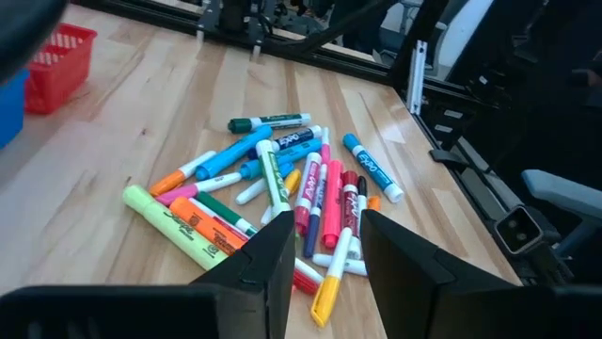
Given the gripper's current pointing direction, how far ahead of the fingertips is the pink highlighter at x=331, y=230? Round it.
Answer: 15 cm from the fingertips.
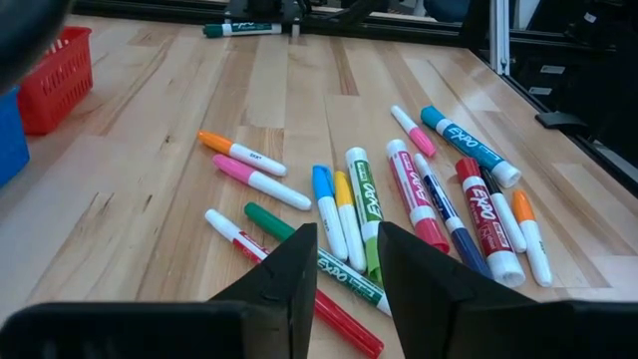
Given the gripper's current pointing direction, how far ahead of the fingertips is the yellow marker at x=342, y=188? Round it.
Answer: 13 cm from the fingertips.
